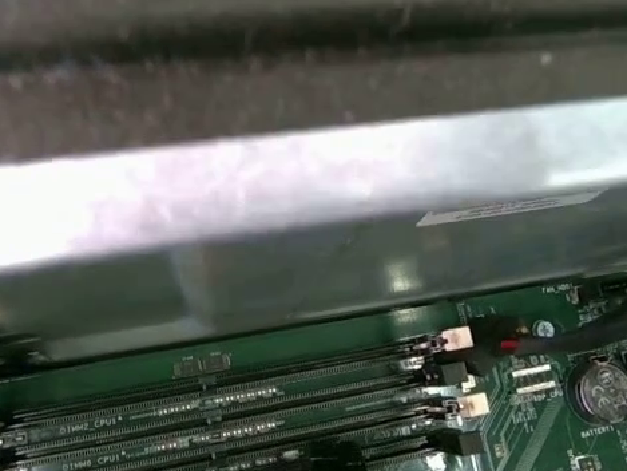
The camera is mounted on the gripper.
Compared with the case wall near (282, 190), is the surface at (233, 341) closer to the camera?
No
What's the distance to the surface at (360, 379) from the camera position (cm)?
Roughly 16.9 cm.
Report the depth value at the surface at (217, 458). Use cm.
Depth: 15.7 cm.
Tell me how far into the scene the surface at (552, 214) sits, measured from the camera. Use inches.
3.7 in, roughly.
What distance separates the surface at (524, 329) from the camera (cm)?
It's 16.2 cm away.
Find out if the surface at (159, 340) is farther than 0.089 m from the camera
Yes
